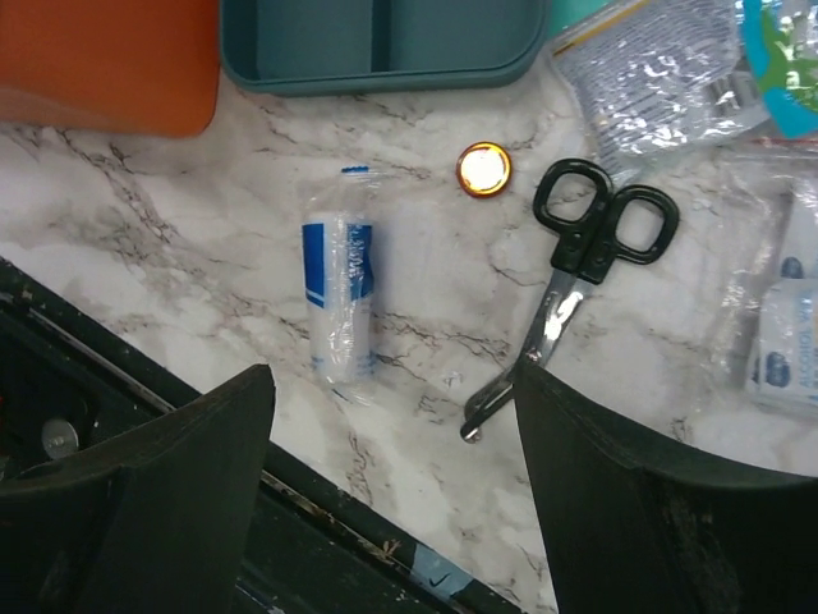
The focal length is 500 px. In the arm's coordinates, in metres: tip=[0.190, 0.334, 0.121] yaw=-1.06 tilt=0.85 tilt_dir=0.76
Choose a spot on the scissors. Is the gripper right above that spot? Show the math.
Scissors: pixel (589, 246)
Where the gripper would land: (458, 337)
Offset right in the picture: about 0.062 m
Offset up in the picture: about 0.043 m
Picture right, in the arm's axes = (cos(yaw), sin(yaw)) = (cos(-1.06), sin(-1.06)) = (0.489, -0.872)
Picture up, in the arm's axes = (-sin(yaw), cos(yaw)) = (0.872, 0.489)
Move = offset right * picture right + offset up * picture up = 0.062 * (0.489, -0.872) + 0.043 * (0.872, 0.489) = (0.068, -0.033) m
Target = tip + move = (0.190, 0.334) + (0.068, -0.033) = (0.258, 0.301) m
Length of the move = sqrt(0.068^2 + (-0.033)^2) = 0.076 m
Lined up (within 0.02 m)? 0.076 >= 0.02, so no
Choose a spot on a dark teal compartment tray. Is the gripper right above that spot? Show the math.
Dark teal compartment tray: pixel (288, 47)
Where the gripper would land: (458, 337)
Offset right in the picture: about -0.087 m
Offset up in the picture: about 0.151 m
Picture right, in the arm's axes = (cos(yaw), sin(yaw)) = (cos(-1.06), sin(-1.06)) = (0.489, -0.872)
Picture up, in the arm's axes = (-sin(yaw), cos(yaw)) = (0.872, 0.489)
Move = offset right * picture right + offset up * picture up = -0.087 * (0.489, -0.872) + 0.151 * (0.872, 0.489) = (0.089, 0.150) m
Target = tip + move = (0.190, 0.334) + (0.089, 0.150) = (0.279, 0.484) m
Length of the move = sqrt(0.089^2 + 0.150^2) = 0.174 m
Lined up (within 0.02 m)? 0.174 >= 0.02, so no
